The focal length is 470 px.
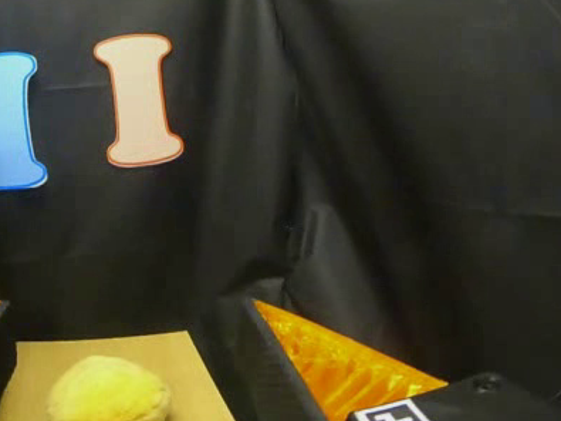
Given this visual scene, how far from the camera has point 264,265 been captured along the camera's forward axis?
3.403ft

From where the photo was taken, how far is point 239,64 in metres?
0.96

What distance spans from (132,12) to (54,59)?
211 millimetres

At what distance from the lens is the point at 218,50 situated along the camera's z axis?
949 mm

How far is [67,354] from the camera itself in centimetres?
70.8

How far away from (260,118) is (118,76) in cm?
32.7

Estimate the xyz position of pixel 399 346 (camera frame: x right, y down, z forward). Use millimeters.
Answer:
(241, 293, 810)

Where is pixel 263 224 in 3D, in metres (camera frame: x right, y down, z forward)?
(-0.037, 0.034, 1.017)

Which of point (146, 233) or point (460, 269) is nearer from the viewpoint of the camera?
point (460, 269)

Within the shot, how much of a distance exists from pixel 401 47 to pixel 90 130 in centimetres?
61.7

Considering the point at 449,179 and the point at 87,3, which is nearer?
the point at 449,179

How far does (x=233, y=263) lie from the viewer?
3.380 feet

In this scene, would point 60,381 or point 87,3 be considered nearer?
point 60,381

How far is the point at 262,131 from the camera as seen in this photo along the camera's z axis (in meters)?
0.98

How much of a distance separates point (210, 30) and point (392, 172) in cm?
54.3

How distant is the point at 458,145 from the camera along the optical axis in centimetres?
61.8

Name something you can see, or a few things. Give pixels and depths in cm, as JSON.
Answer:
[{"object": "yellow puffy ball", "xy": [108, 401], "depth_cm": 48.4}]

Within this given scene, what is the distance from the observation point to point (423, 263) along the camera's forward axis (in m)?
0.72
